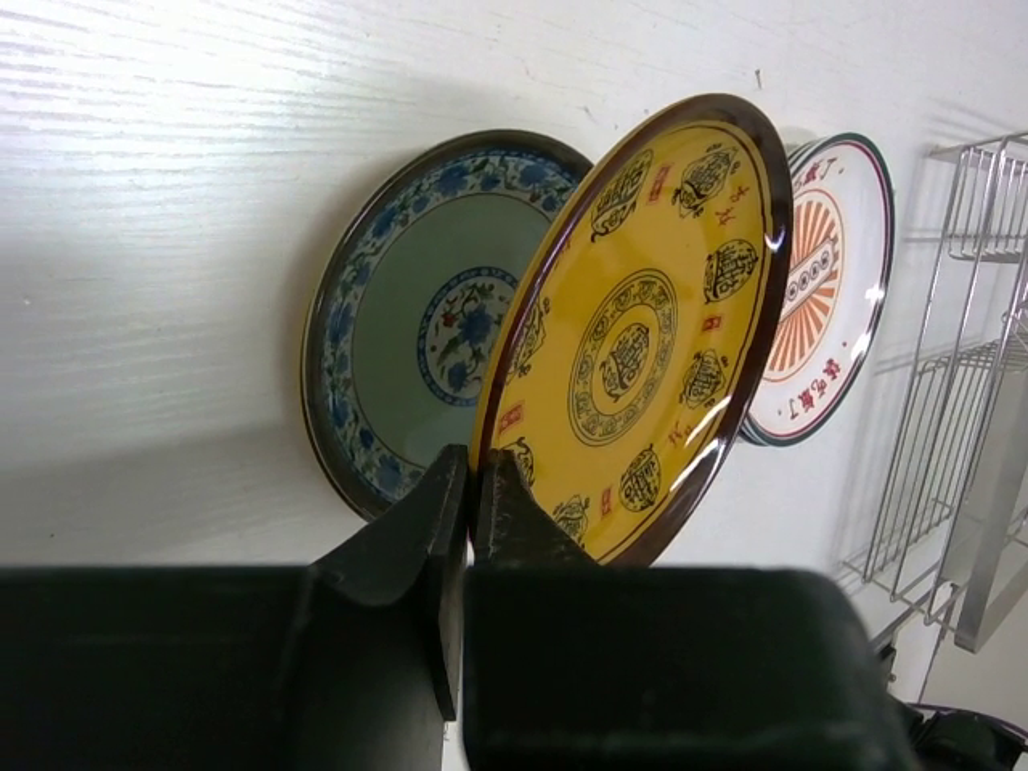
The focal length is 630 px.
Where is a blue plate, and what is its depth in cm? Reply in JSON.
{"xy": [410, 322], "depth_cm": 21.8}
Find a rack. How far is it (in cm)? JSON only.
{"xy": [948, 402], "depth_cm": 62.9}
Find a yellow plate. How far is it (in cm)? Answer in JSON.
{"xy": [651, 346], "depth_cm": 19.5}
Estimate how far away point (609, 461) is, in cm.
20.0
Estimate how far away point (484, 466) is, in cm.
13.1
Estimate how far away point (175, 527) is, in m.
0.196
